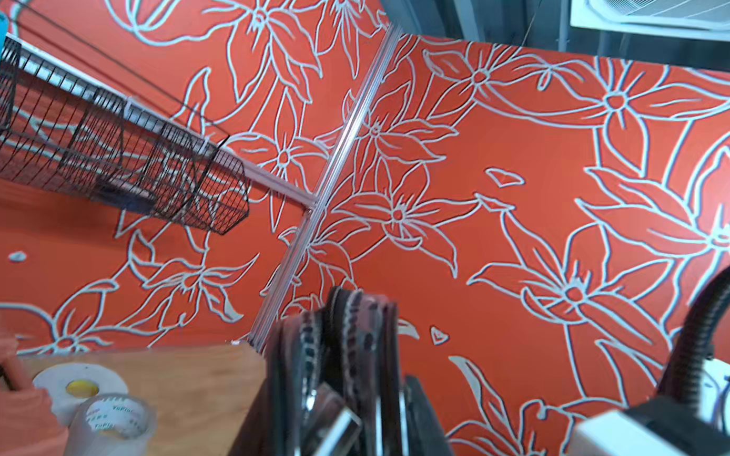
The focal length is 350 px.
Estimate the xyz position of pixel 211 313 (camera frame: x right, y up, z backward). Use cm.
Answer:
(-37.2, -18.9, -85.4)

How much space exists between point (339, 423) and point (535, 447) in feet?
2.600

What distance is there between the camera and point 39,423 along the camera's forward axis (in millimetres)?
384

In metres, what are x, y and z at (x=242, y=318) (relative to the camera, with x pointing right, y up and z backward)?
(-0.329, -0.222, -0.954)

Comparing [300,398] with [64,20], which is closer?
[300,398]

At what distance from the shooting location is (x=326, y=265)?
38.71 inches

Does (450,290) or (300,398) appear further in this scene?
(450,290)

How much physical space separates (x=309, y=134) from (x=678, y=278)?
80.3 centimetres

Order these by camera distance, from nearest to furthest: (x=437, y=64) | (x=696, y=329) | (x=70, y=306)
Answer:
(x=696, y=329) → (x=70, y=306) → (x=437, y=64)

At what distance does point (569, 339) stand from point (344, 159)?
2.194 ft

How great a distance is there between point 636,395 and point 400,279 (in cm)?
46.9

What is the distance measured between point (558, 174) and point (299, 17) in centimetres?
64.6

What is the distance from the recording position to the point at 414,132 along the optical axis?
0.945 m

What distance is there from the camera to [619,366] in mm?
677

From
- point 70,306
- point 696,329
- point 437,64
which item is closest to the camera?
point 696,329

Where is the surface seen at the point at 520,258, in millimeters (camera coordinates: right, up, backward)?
(329, -56, -779)

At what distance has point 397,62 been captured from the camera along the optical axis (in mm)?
1010

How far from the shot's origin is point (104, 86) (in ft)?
1.546

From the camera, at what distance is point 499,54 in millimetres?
879

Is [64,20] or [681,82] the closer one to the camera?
[64,20]

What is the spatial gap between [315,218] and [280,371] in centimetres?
94.9

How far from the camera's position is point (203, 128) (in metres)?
0.650

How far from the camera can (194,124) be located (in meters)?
0.633
